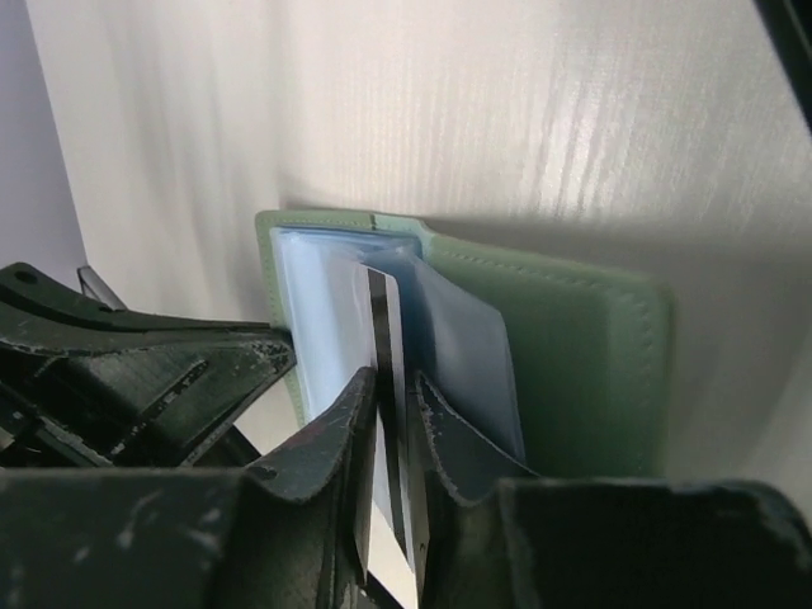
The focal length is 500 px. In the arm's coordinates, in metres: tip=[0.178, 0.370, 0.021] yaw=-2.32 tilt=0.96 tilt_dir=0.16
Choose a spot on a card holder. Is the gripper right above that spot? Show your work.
Card holder: pixel (588, 326)
Where the gripper would land: (419, 365)
Gap right in the image ≈ 0.056 m
Gap up in the image ≈ 0.033 m
Image right, in the arm's axes = (cos(yaw), sin(yaw)) = (cos(-2.32), sin(-2.32)) = (-0.681, -0.732)
Image up, in the arm's axes = (-sin(yaw), cos(yaw)) = (0.732, -0.681)
Move = gap right * image right + gap up * image up = 0.056 * (-0.681, -0.732) + 0.033 * (0.732, -0.681) = (-0.014, -0.063) m
Goal = tip + move = (0.178, 0.370) + (-0.014, -0.063) = (0.164, 0.307) m
Length of the move = sqrt((-0.014)^2 + (-0.063)^2) = 0.065 m
Lined up (within 0.02 m)? 0.065 >= 0.02, so no
